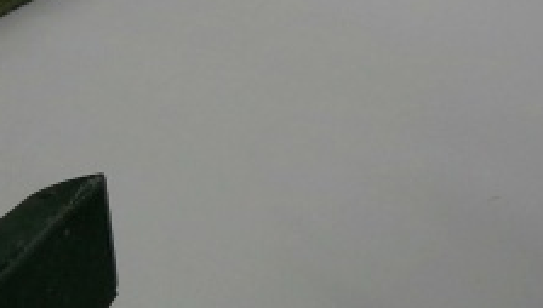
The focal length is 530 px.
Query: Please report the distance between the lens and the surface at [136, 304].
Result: 22.9 centimetres
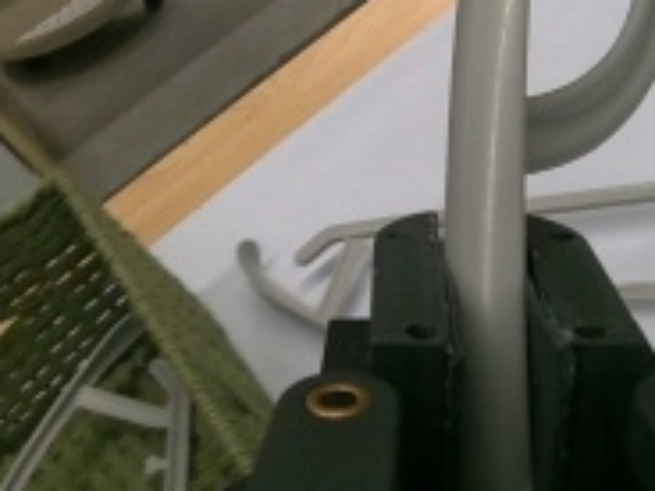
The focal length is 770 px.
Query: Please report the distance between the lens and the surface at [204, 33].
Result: 178.7 centimetres
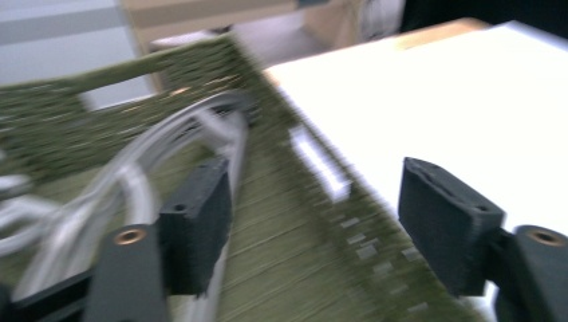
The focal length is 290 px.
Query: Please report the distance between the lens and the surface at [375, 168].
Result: 33.7 centimetres
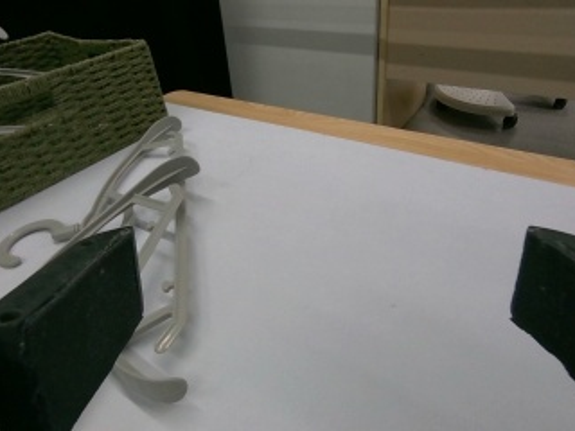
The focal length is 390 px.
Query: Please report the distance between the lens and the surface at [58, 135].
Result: 46.4 centimetres
